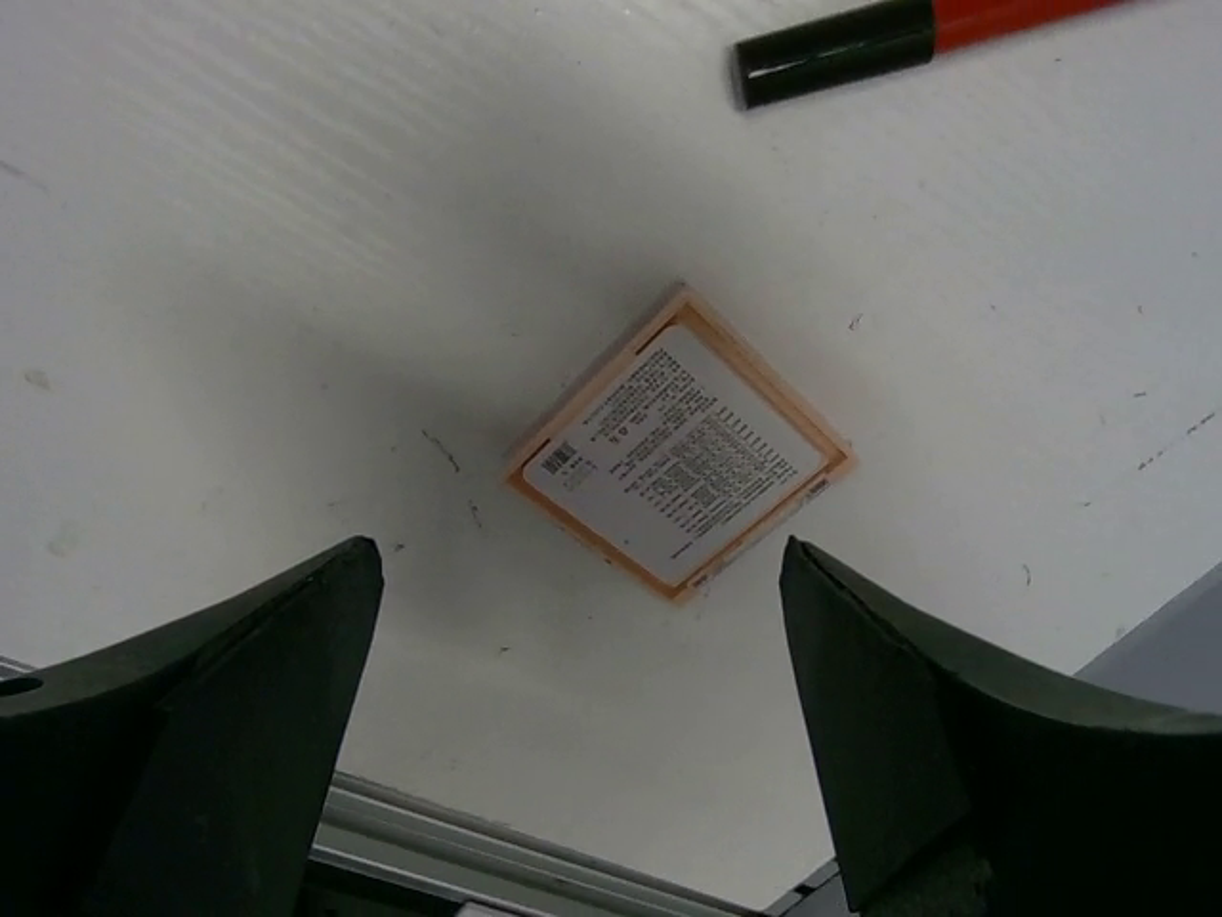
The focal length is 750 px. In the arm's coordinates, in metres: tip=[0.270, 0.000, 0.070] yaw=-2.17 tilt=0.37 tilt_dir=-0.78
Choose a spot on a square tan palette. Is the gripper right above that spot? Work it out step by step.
Square tan palette: pixel (678, 442)
Going straight down, the gripper lands at: (573, 427)
Error right in the image ≈ 0.028 m
Error up in the image ≈ -0.005 m
Image right, in the arm's axes = (cos(yaw), sin(yaw)) = (cos(-2.17), sin(-2.17)) = (-0.564, -0.826)
Image up, in the arm's axes = (-sin(yaw), cos(yaw)) = (0.826, -0.564)
Move = error right * image right + error up * image up = 0.028 * (-0.564, -0.826) + (-0.005) * (0.826, -0.564) = (-0.020, -0.020) m
Target = tip + move = (0.270, 0.000) + (-0.020, -0.020) = (0.250, -0.020) m
Length of the move = sqrt((-0.020)^2 + (-0.020)^2) = 0.028 m
Lined up (within 0.02 m)? 0.028 >= 0.02, so no
